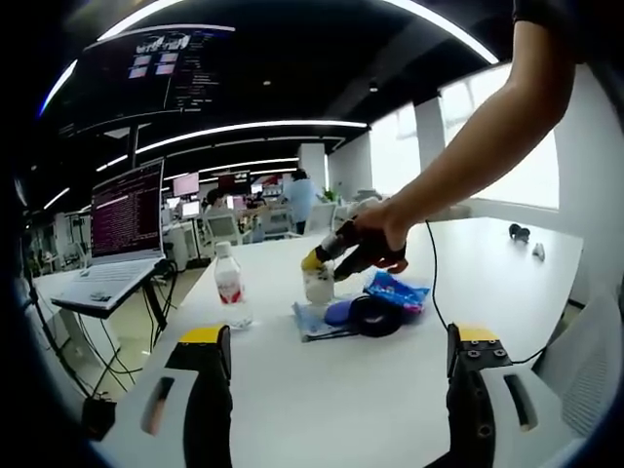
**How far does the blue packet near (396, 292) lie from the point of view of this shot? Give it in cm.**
41

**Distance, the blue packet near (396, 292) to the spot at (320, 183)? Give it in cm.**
586

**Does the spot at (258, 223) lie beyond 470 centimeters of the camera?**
nope

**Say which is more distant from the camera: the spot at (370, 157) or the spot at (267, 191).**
spot at (267, 191)

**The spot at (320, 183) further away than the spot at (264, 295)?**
yep

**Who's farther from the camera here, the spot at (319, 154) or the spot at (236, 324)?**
spot at (319, 154)

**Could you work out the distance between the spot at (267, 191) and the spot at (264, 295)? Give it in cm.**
560

